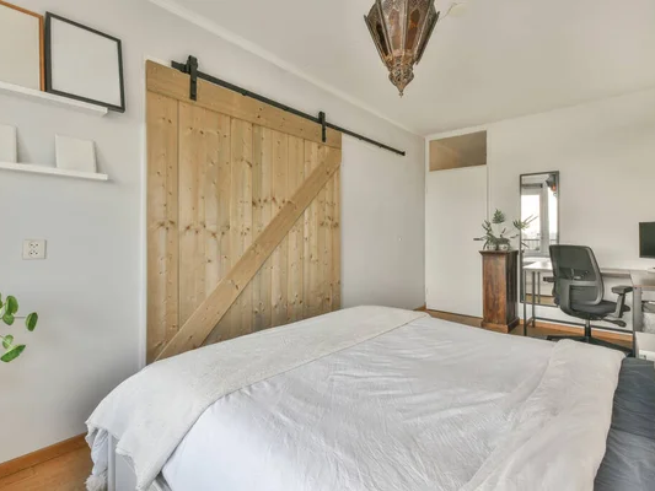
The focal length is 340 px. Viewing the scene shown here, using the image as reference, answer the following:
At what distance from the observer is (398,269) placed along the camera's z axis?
4.35 m

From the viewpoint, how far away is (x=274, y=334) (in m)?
1.85

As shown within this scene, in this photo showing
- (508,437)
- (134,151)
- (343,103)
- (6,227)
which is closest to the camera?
(508,437)

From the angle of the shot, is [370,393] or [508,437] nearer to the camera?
[508,437]

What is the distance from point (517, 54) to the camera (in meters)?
2.71

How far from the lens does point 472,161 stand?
492 centimetres

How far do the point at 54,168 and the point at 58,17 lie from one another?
0.79m

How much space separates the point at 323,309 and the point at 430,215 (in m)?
2.52

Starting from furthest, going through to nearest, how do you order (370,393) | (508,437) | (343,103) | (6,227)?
(343,103)
(6,227)
(370,393)
(508,437)

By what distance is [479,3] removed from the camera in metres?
2.13

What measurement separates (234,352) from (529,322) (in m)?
4.01

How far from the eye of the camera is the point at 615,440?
2.91ft

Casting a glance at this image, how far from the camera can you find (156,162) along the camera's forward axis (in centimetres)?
216

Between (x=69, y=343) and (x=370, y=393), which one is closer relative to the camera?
(x=370, y=393)

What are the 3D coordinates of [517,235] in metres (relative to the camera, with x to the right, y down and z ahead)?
(2.42, -0.13, 4.18)

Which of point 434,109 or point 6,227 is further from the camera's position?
point 434,109

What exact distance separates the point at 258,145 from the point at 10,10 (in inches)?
57.5

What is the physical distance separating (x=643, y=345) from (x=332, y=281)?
231cm

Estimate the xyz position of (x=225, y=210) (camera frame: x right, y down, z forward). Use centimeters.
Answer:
(-74, -26, 249)

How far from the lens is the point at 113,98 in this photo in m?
1.96

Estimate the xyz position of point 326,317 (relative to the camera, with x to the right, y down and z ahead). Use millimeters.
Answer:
(-5, 469, 2199)

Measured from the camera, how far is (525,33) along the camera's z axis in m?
2.43

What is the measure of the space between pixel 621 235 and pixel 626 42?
198cm
